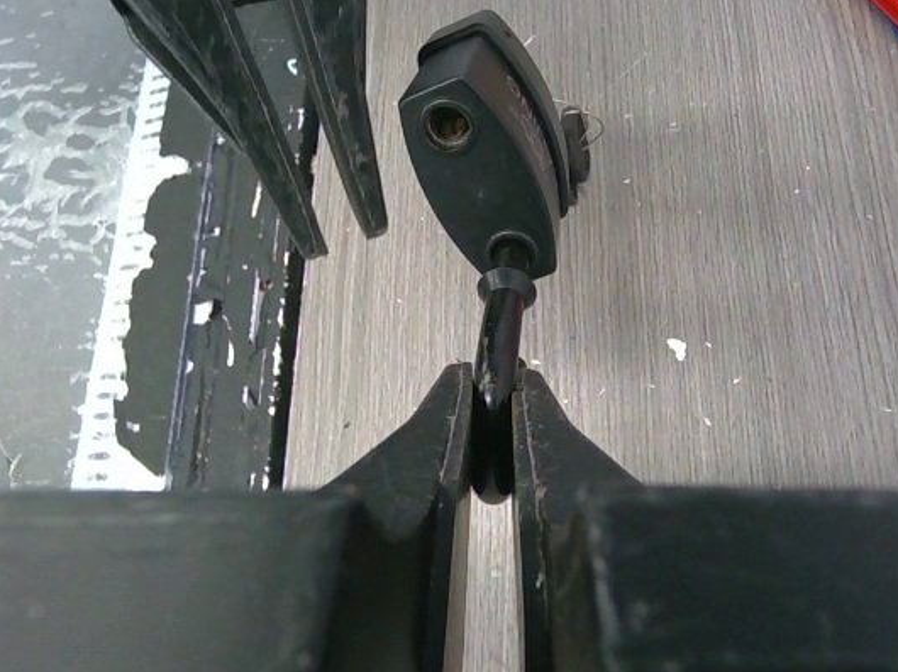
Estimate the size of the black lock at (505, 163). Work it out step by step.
Actual size ≈ 5.0 cm
Endpoints: (418, 56), (558, 229)
Size in pixels = sqrt((558 - 418)^2 + (229 - 56)^2) = 223 px
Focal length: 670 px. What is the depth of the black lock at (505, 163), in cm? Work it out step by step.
Depth = focal length * actual size / size in pixels = 670 * 5.0 / 223 = 15.0 cm
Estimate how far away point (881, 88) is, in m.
0.288
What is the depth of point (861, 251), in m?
0.272
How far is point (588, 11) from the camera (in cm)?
34.5
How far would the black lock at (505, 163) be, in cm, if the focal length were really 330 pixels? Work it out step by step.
Depth = focal length * actual size / size in pixels = 330 * 5.0 / 223 = 7.4 cm
